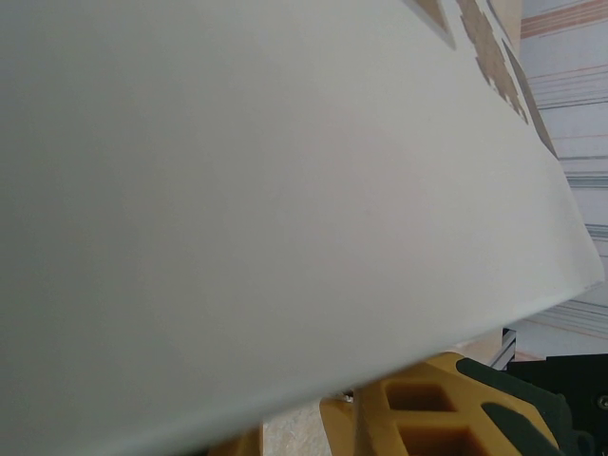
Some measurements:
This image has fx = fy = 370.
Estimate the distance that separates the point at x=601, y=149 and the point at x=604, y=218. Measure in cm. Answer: approx 9.5 centimeters
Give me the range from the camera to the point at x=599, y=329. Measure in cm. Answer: It's about 54.0 centimeters away.
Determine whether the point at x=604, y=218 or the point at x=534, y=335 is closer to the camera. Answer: The point at x=604, y=218 is nearer.
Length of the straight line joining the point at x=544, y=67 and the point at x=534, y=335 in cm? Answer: They're about 41.5 centimeters apart.
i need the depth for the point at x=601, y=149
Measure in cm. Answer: Somewhere near 50.7 centimeters.
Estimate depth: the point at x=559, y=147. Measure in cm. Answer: I'd estimate 54.0 centimeters.
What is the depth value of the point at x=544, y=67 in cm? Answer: Roughly 53.7 centimeters from the viewpoint.
